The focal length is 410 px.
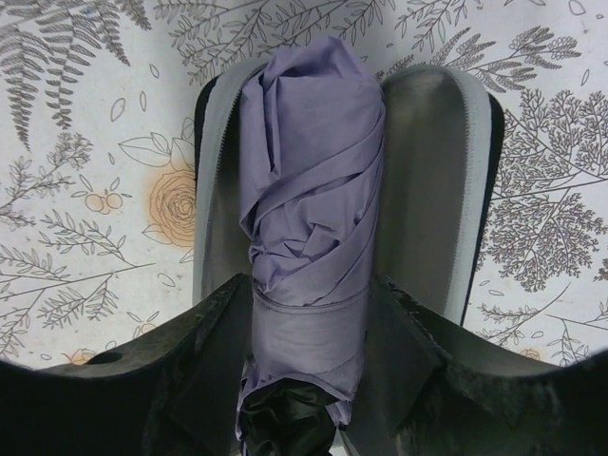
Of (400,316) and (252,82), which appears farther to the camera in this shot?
(252,82)

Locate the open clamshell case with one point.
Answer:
(423,190)

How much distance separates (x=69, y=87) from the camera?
0.647ft

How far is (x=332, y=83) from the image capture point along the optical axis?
0.444 ft

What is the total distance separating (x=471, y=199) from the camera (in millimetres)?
124

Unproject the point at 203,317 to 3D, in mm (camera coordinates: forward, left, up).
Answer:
(100, 24, -22)

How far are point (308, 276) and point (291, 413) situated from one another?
54mm

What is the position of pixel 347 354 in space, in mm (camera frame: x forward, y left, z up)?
(153, -16, -48)

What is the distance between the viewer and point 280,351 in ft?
0.49

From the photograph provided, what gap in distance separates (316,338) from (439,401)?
0.08 meters

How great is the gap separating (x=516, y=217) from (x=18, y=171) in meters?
0.26

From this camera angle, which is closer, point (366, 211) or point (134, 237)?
point (366, 211)

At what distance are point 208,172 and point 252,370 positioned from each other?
0.249ft

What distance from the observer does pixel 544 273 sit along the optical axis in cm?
22.3

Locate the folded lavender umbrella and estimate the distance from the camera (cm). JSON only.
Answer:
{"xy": [313, 190], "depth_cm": 14.0}

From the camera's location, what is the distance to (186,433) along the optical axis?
0.260 ft

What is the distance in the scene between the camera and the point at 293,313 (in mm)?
147

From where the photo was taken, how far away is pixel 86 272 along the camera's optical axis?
0.22 metres
